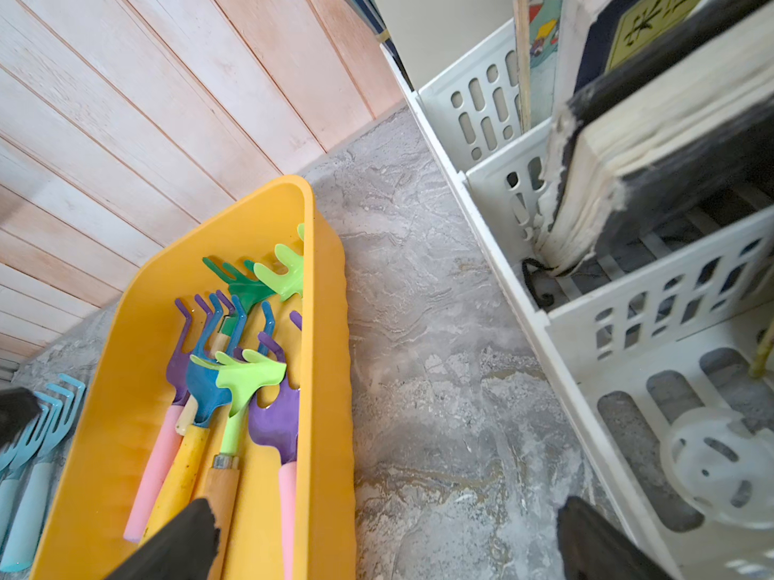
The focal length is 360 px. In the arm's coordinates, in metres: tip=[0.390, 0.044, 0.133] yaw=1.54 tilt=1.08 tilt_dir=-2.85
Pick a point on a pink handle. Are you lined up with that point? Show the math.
Pink handle: at (166, 447)
Spot straight below the gripper: (508, 530)
Offset right in the picture ≈ -0.271 m
Offset up in the picture ≈ 0.056 m
Picture right, in the arm's axes = (cos(yaw), sin(yaw)) = (cos(1.54), sin(1.54)) = (0.031, 1.000)
Picture up, in the arm's axes = (-sin(yaw), cos(yaw)) = (-1.000, 0.031)
Move = offset right · picture right + offset up · picture up = -0.271 · (0.031, 1.000) + 0.056 · (-1.000, 0.031) = (-0.064, -0.269) m
Target = tip + move = (0.390, 0.044) + (-0.064, -0.269) = (0.326, -0.225) m
Distance to move = √((-0.064)² + (-0.269)²) = 0.277 m
Lined up (within 0.02 m)? 0.277 ≥ 0.02, so no
